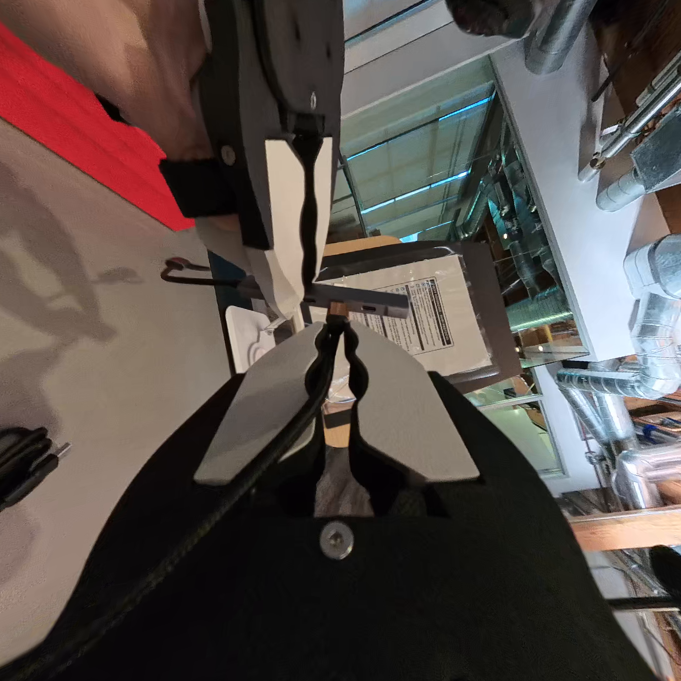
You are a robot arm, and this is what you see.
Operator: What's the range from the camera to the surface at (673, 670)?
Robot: 340 cm
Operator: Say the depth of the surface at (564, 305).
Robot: 336 cm
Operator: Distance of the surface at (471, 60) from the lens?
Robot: 276 cm
